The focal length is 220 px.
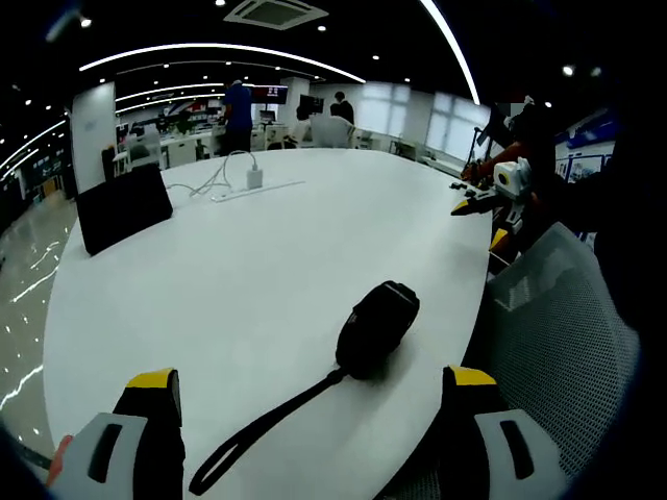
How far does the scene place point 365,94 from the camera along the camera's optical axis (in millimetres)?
4346

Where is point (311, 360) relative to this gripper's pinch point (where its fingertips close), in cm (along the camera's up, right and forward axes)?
(-4.2, -1.5, 9.6)

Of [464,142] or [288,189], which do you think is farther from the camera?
[464,142]

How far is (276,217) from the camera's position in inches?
17.74

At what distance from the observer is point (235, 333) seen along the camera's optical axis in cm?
22.3

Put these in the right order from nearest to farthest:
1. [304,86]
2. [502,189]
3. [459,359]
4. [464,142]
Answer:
[459,359], [502,189], [464,142], [304,86]

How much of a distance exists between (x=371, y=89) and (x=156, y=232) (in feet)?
19.459

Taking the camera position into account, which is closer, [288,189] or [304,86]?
[288,189]

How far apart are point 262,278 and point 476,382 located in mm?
276

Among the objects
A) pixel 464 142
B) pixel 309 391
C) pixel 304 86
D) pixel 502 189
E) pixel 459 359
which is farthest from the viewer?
pixel 304 86

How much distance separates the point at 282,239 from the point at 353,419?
302 mm

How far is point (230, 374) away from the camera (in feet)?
0.606

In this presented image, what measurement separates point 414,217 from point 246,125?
100.25 inches

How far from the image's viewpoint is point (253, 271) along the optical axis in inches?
12.17

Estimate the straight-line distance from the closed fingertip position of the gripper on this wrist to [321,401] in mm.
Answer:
93

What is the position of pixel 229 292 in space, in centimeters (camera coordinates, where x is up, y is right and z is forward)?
(-3.9, -12.0, 27.1)

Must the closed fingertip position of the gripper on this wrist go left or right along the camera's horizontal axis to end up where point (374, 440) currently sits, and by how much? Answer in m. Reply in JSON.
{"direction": "right", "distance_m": 0.043}

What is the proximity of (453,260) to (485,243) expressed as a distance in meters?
0.231

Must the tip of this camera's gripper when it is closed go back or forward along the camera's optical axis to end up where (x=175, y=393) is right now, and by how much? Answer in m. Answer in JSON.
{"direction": "back", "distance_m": 0.042}

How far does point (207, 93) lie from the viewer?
3.990m

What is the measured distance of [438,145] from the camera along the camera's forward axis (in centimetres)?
392.4

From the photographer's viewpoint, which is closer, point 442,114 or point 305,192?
point 305,192

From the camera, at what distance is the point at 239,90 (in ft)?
6.164

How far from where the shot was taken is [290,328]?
0.791ft

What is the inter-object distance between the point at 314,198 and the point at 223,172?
1.278 ft

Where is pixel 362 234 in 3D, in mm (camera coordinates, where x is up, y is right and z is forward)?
(54, 79, 432)

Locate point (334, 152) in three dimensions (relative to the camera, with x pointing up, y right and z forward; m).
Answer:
(0.661, 0.072, 1.223)
